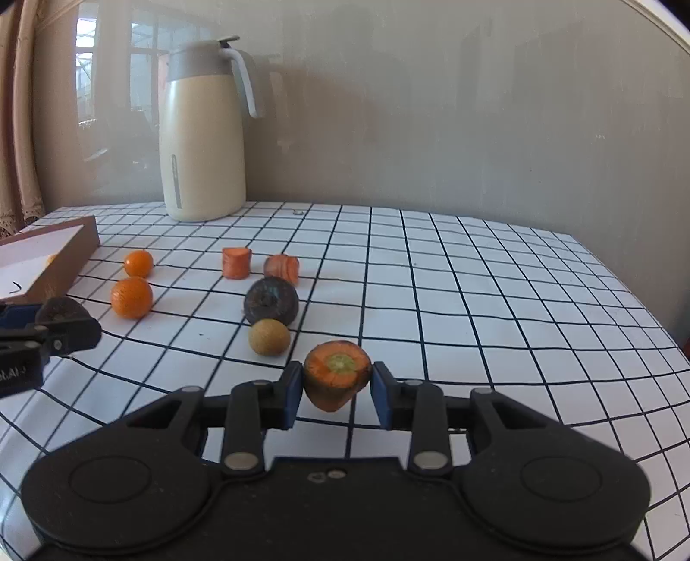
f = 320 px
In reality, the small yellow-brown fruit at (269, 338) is 2.8 centimeters wide.
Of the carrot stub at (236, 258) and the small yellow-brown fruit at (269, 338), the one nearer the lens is the small yellow-brown fruit.
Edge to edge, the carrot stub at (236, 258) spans 2.8 centimeters.
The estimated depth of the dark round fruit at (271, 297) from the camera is 23.7 centimeters.
